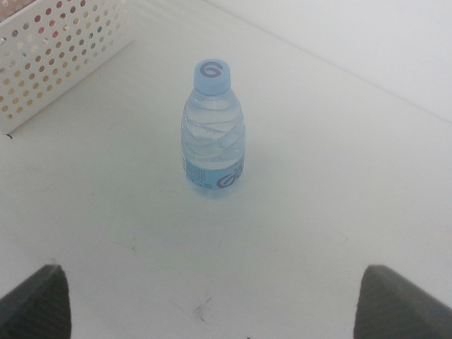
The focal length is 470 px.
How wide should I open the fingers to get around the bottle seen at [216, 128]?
6.1 cm
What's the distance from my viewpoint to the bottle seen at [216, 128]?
44.0 cm
